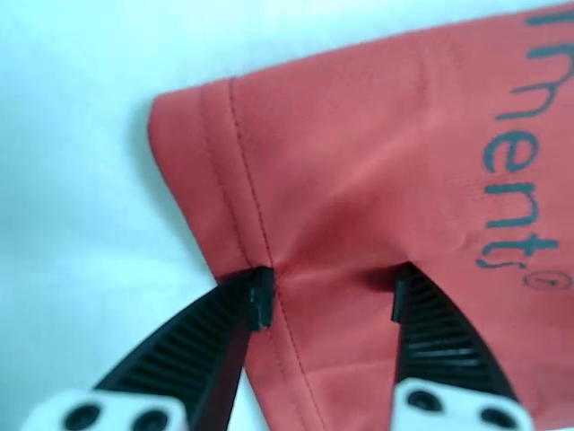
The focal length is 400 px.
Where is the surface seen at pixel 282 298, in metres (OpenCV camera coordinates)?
(-0.002, 0.028, 0.139)

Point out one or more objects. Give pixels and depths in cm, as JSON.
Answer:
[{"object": "red shirt", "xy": [360, 180], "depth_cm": 11.4}]

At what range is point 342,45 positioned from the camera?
0.107 metres

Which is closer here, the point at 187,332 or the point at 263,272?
the point at 187,332

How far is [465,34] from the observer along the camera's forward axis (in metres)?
0.096

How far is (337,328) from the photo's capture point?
14.6 centimetres

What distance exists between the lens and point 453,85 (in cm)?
10.1

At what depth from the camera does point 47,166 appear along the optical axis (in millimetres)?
126

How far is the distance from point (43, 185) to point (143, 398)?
8.5 centimetres

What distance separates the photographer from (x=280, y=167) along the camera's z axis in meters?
0.111

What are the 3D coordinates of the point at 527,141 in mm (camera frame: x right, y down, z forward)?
(63, -20, 106)

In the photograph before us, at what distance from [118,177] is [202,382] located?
0.073 metres

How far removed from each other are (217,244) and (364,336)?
0.064m

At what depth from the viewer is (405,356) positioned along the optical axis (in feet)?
0.293

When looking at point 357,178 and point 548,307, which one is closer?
point 357,178

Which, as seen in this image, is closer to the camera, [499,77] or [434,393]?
[434,393]

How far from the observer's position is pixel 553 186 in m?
0.112

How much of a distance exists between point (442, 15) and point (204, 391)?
10.4 centimetres
